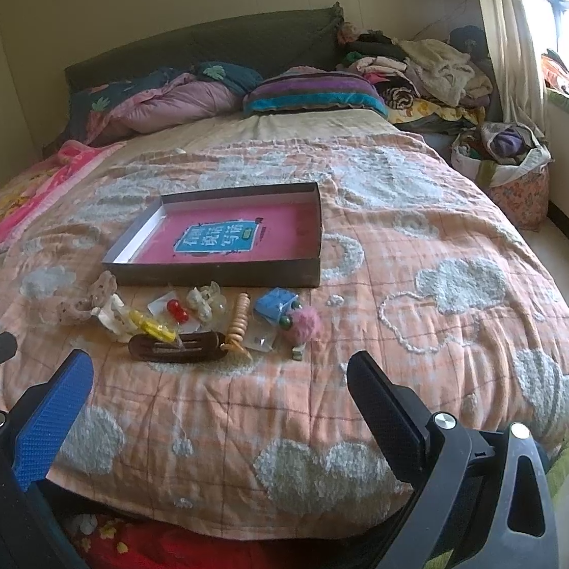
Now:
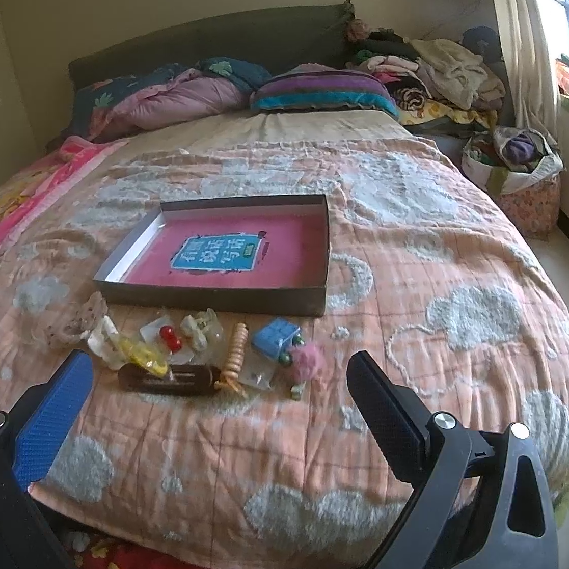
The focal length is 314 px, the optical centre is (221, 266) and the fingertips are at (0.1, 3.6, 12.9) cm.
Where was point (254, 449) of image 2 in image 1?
[261, 406]
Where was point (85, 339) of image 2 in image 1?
[95, 315]
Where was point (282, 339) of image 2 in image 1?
[282, 304]
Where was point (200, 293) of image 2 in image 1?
[204, 267]
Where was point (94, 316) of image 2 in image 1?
[104, 292]
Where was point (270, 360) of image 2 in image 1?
[271, 324]
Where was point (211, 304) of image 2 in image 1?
[214, 278]
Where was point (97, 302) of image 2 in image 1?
[107, 280]
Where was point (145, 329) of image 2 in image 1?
[153, 304]
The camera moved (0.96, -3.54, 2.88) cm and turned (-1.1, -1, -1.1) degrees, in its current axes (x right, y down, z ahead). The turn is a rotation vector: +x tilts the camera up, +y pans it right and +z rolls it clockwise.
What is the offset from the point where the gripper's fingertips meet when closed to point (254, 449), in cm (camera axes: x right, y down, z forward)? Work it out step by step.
In image 1: (261, 406)
Lens distortion: too large to triangulate
Depth by eye ≈ 23.6 cm
Right of the camera ≈ 2.9 cm
Down from the camera ≈ 15.7 cm
From the fingertips = (right, down, depth) - fingertips = (2.9, 15.7, 23.6) - (0.1, 3.6, 12.9) = (2.8, 12.1, 10.7) cm
If I closed now, would that point be between the fingertips? no
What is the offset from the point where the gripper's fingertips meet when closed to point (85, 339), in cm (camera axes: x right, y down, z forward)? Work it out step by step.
In image 1: (95, 315)
Lens distortion: too large to triangulate
Depth by eye ≈ 33.6 cm
Right of the camera ≈ -15.9 cm
Down from the camera ≈ 8.5 cm
From the fingertips = (right, down, depth) - fingertips = (-15.9, 8.5, 33.6) - (0.1, 3.6, 12.9) = (-16.0, 4.9, 20.7) cm
If I closed now, would that point be between the fingertips? no
